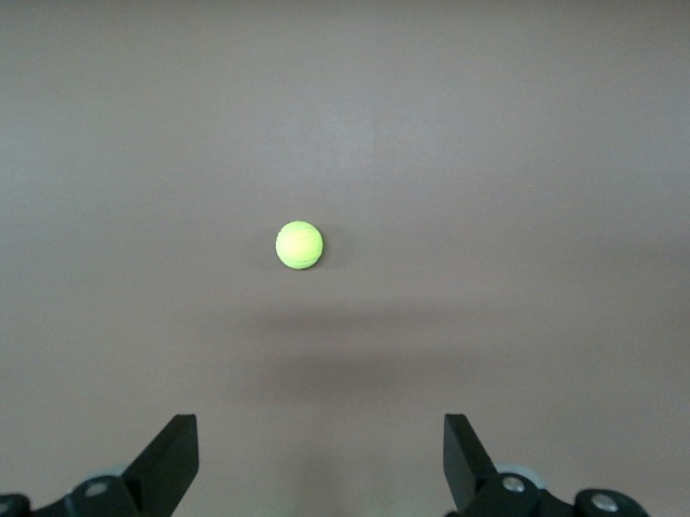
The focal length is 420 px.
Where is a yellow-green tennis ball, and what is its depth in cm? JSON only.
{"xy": [298, 241], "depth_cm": 57.3}
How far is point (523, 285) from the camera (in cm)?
61.6
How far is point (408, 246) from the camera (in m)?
0.615
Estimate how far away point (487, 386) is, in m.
0.638
